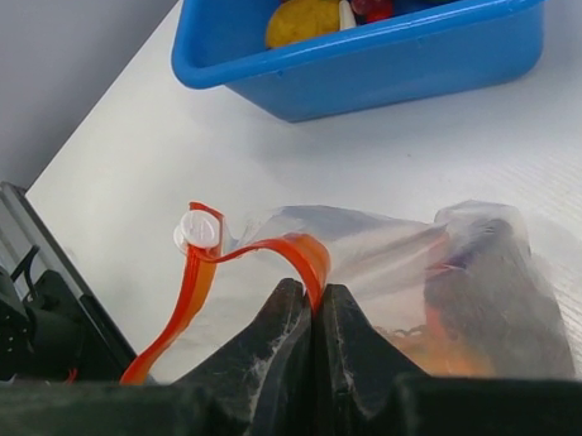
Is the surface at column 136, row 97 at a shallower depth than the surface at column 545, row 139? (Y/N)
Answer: N
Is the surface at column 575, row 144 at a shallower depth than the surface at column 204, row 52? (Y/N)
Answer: Y
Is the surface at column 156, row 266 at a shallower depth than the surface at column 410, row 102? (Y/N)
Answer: N
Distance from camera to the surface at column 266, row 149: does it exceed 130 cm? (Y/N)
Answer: N
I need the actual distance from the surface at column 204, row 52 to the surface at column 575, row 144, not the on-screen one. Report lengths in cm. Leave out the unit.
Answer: 31.0
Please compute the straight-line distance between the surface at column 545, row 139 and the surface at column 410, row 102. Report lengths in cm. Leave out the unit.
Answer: 12.2
